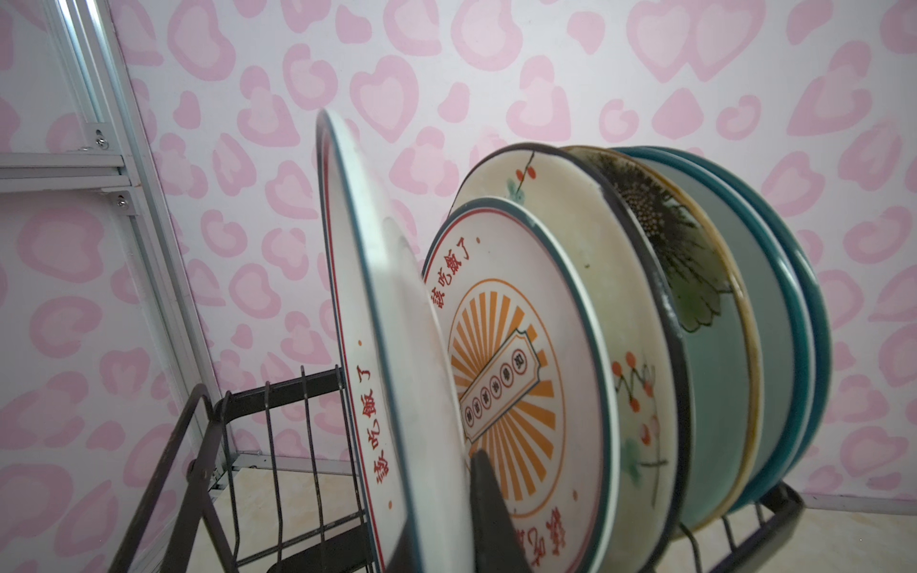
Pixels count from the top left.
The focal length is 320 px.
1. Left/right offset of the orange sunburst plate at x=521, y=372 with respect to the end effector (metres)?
0.029 metres right
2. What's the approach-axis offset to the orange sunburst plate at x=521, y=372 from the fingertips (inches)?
2.0 inches
